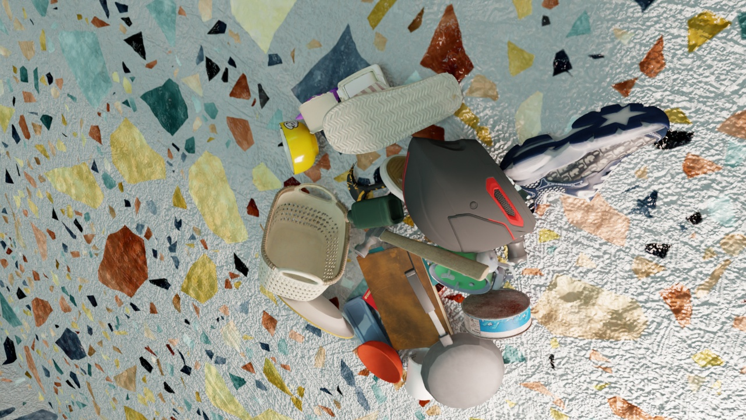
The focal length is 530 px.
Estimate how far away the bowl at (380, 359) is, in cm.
123.2
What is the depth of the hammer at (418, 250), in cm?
103.4
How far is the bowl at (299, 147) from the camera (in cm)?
117.4
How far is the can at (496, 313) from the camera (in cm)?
103.0
